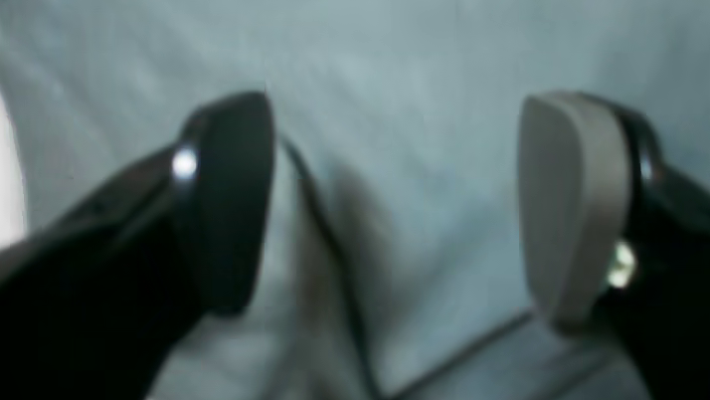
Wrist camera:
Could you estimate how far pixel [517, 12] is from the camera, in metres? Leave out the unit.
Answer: 0.120
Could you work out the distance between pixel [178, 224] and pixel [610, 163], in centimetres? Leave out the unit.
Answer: 6.2
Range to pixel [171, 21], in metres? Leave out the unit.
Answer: 0.179
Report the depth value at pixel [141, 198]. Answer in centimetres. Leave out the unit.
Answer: 7.9
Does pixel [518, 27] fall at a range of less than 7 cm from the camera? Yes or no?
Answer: no
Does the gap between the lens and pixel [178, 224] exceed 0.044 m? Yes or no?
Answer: yes
